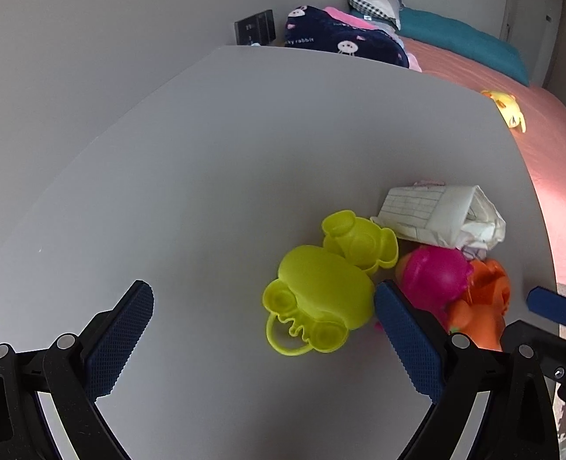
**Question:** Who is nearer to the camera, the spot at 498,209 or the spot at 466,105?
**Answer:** spot at 498,209

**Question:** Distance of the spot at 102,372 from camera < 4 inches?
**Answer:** yes

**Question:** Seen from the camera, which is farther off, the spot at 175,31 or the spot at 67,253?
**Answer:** spot at 175,31

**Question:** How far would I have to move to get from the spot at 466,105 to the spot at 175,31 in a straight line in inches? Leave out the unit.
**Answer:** 17.1

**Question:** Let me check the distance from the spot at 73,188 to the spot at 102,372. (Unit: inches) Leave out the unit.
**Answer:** 9.0

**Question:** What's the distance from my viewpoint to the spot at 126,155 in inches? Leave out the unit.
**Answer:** 9.1

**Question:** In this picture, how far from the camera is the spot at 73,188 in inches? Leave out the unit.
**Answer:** 8.2

